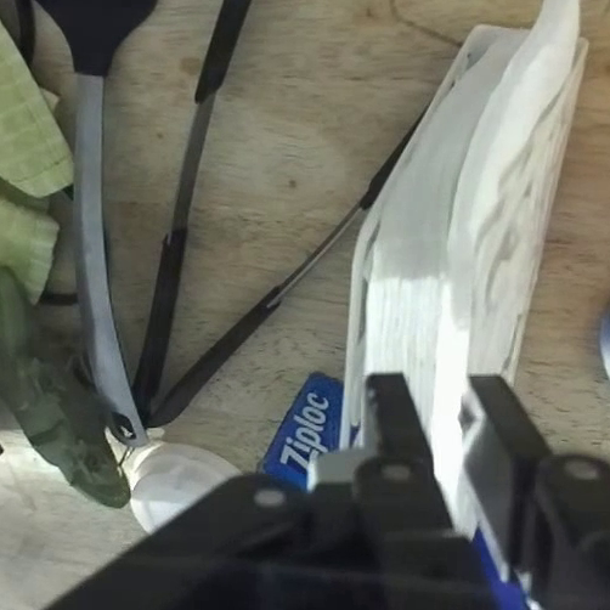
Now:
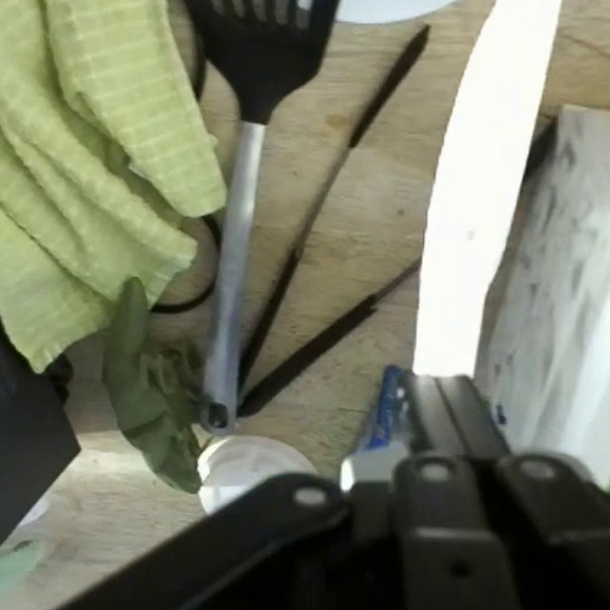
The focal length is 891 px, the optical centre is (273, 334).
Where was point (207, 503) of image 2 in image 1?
[140, 516]
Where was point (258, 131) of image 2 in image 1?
[95, 86]
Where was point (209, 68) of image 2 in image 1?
[35, 8]
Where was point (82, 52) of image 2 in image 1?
out of view
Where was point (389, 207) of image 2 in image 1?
[278, 176]
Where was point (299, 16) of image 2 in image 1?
out of view
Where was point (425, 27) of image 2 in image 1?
out of view
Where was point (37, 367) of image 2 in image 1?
out of view
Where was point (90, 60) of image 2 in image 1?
out of view
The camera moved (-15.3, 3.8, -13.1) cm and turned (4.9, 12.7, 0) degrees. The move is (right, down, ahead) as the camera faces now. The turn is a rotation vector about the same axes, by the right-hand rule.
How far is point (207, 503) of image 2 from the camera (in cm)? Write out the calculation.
Match in image 1: (140, 516)
Lens distortion: small
With the camera's turn undone = (140, 516) rotated by (-4.9, -12.7, 0) degrees = (-78, 611)
Parallax in x = -78 - 207 = -285 px
Pixels from centre = -78 - 273 = -351 px
Depth = (focal length * move right - pixels from centre * move ahead) / parallax = (891 * (-15.3) - (-351) * (-13.1)) / (-285) = (-13632.3 - 4598.1) / (-285) = -18230.4 / (-285) = 64.0 cm
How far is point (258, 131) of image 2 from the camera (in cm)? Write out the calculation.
Match in image 1: (95, 86)
Lens distortion: small
With the camera's turn undone = (95, 86) rotated by (-4.9, -12.7, 0) degrees = (-118, 152)
Parallax in x = -118 - 258 = -376 px
Pixels from centre = -118 - 273 = -391 px
Depth = (focal length * move right - pixels from centre * move ahead) / parallax = (891 * (-15.3) - (-391) * (-13.1)) / (-376) = (-13632.3 - 5122.1) / (-376) = -18754.4 / (-376) = 49.9 cm
